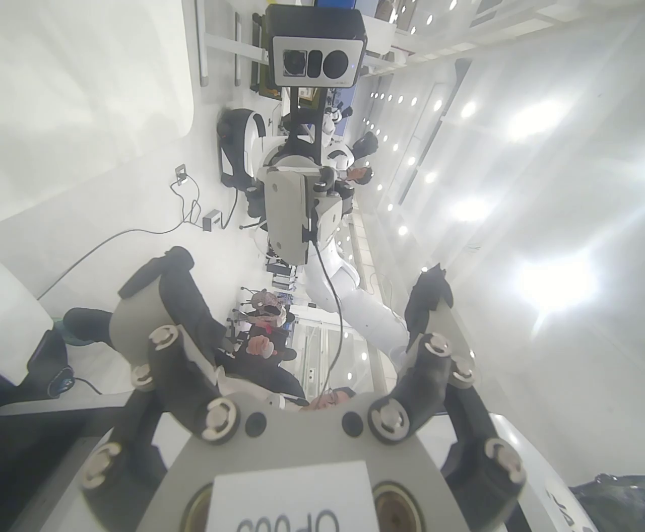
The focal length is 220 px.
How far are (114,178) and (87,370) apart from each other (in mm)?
908

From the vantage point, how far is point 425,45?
5141mm

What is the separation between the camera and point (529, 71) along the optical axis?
3.616 meters

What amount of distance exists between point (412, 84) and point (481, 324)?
624.0cm

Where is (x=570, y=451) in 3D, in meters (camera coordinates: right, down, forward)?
(3.181, 2.286, 2.741)

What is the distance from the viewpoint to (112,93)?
0.244 metres

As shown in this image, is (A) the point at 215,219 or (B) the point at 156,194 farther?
(A) the point at 215,219

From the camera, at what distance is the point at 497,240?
3.817 metres

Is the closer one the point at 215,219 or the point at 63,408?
the point at 63,408

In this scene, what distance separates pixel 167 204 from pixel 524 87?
5552 mm

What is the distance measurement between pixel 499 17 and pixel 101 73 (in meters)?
6.225

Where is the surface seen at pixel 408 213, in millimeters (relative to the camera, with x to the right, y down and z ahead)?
(2582, -1338, 5893)

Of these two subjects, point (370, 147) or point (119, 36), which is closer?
point (119, 36)

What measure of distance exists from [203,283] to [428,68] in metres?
7.257

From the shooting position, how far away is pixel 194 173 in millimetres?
1730

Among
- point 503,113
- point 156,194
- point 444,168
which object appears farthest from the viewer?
point 444,168

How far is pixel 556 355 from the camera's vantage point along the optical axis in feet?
9.645

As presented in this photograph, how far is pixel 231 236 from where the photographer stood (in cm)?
281.4

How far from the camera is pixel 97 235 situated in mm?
1048

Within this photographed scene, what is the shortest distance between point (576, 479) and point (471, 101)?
6.134 metres

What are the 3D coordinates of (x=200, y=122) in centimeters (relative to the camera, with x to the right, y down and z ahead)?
(-80.7, -104.4, 165.5)

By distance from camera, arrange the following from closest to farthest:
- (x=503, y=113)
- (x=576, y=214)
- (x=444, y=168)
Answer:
(x=576, y=214), (x=503, y=113), (x=444, y=168)

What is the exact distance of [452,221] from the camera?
182.63 inches
